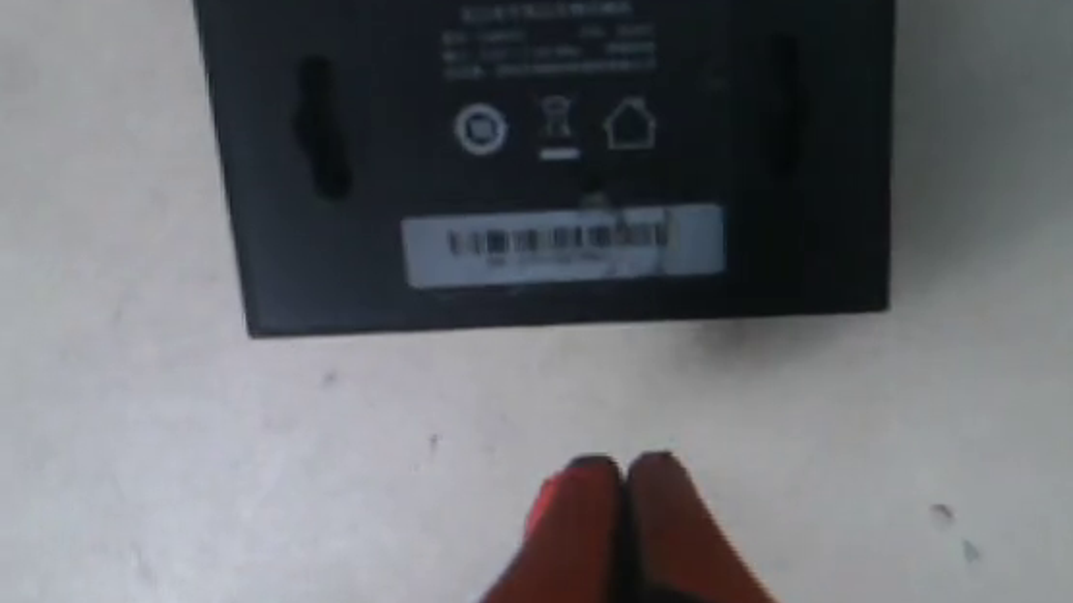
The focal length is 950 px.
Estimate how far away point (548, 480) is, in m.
0.151
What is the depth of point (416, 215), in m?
0.113
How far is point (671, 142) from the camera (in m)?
0.111
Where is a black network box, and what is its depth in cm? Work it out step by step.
Pixel: (590, 105)
Edge pixels: (217, 122), (890, 94)
Size in the image = sqrt((890 - 217)**2 + (122 - 94)**2) = 674 px
True size ~ 7.8 cm
Distance = focal length * true size / size in the image = 950 * 7.8 / 674 = 11.0 cm
